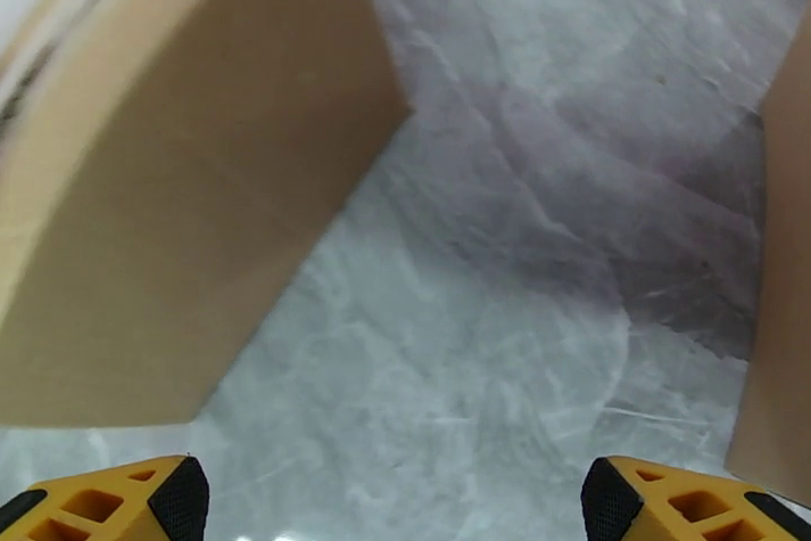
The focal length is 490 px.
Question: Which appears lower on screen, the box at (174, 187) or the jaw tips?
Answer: the jaw tips

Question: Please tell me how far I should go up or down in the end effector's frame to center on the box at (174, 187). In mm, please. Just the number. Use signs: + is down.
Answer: -33

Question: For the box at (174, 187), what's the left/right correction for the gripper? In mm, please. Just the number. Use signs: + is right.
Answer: -77

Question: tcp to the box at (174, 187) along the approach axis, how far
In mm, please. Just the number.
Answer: 88

